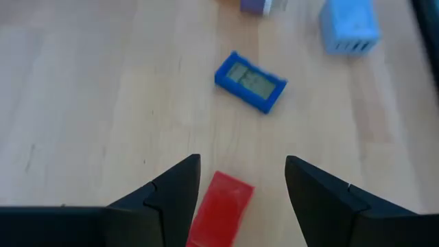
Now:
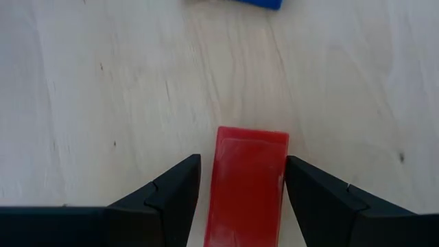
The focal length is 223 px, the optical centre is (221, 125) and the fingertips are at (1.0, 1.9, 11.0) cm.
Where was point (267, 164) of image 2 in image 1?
[237, 202]
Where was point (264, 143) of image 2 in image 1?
[239, 188]
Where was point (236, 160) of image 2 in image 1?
[220, 192]
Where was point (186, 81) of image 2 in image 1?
[201, 138]
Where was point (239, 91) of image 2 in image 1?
[231, 153]
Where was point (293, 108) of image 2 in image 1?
[260, 172]
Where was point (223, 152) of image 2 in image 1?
[214, 187]
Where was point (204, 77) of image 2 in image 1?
[212, 139]
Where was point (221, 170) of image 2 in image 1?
[209, 199]
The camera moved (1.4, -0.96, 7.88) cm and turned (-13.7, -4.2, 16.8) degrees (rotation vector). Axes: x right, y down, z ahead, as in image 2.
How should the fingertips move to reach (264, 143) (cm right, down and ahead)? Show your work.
Match in image 1: (239, 188)
Lens distortion: small
Corrected for the turn = (239, 188) rotated by (13.7, 4.2, -16.8) degrees = (264, 124)
Disparity in y = 124 - 143 = -19 px
Pixels from centre = 124 - 125 = -1 px
Depth = (focal length * move down - pixels from centre * move ahead) / disparity = (223 * (-0.96) - (-1) * 7.88) / (-19) = (-214.08 - (-7.88)) / (-19) = -206.2 / (-19) = 10.9 cm
Right of the camera = (x - centre x) * depth / focal length = (264 - 221) * 10.9 / 223 = 2.1 cm
Down from the camera = (y - centre y) * depth / focal length = (143 - 125) * 10.9 / 223 = 0.9 cm
Offset = (right, down, depth) - fingertips = (2.1, 0.9, 10.9) - (1.0, 1.9, 11.0) = (1.1, -1.0, -0.1) cm
Between the fingers? maybe
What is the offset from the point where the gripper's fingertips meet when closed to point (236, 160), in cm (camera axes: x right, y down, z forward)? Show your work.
Match in image 1: (220, 192)
Lens distortion: small
Corrected for the turn = (220, 192) rotated by (13.7, 4.2, -16.8) degrees = (247, 133)
Disparity in y = 133 - 160 = -27 px
Pixels from centre = 133 - 125 = 8 px
Depth = (focal length * move down - pixels from centre * move ahead) / disparity = (223 * (-0.96) - 8 * 7.88) / (-27) = (-214.08 - 63.04) / (-27) = -277.12 / (-27) = 10.3 cm
Right of the camera = (x - centre x) * depth / focal length = (236 - 221) * 10.3 / 223 = 0.7 cm
Down from the camera = (y - centre y) * depth / focal length = (160 - 125) * 10.3 / 223 = 1.6 cm
Offset = (right, down, depth) - fingertips = (0.7, 1.6, 10.3) - (1.0, 1.9, 11.0) = (-0.3, -0.3, -0.7) cm
Between the fingers? yes
